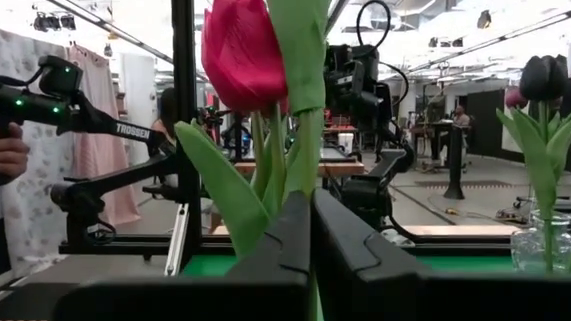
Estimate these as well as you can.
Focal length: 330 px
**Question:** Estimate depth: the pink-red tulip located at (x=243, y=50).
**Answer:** 0.115 metres

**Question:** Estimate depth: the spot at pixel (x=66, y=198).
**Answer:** 0.646 metres

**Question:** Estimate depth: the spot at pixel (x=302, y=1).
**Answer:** 0.106 metres

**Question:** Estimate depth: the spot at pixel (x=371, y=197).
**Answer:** 0.637 metres

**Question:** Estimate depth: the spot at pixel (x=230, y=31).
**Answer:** 0.114 metres

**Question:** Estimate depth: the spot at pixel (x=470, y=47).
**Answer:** 5.087 metres

